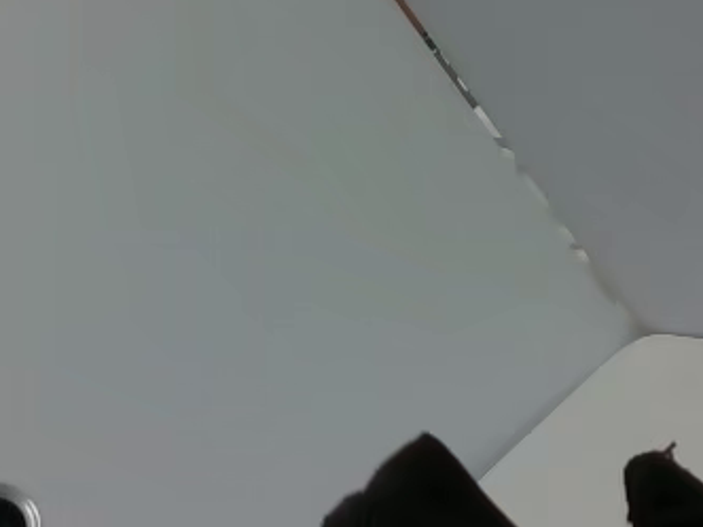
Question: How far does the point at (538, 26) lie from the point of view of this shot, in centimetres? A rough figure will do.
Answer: 65 centimetres

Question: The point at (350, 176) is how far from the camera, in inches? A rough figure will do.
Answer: 30 inches

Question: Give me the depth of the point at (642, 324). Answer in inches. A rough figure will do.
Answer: 32 inches

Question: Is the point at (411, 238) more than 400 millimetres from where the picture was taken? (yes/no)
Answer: yes

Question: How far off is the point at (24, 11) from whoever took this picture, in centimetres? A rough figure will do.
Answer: 70 centimetres

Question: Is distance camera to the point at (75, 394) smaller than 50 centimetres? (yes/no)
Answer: no

